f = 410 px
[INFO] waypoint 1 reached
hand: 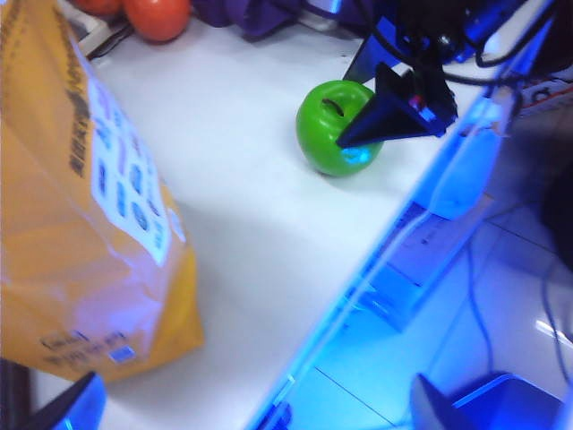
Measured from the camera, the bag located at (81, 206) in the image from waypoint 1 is 160 millimeters away.
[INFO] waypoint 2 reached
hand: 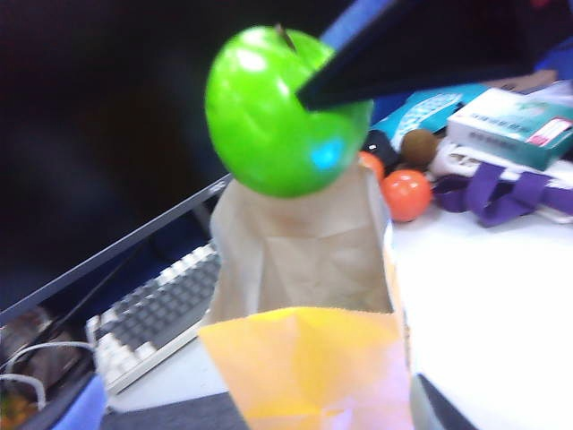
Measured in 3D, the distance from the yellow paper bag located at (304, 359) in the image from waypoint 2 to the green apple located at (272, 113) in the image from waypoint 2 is 120 millimeters.
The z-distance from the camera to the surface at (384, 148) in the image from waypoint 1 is 399 millimeters.
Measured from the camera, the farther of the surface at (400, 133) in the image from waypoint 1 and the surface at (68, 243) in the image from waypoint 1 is the surface at (400, 133) in the image from waypoint 1.
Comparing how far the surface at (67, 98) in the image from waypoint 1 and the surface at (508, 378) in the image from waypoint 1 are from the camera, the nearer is the surface at (67, 98) in the image from waypoint 1.
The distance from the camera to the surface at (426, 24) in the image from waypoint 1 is 269 millimeters.
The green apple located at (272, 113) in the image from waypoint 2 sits 166 millimeters from the camera.
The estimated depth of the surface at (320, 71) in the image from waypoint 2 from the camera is 158 millimeters.
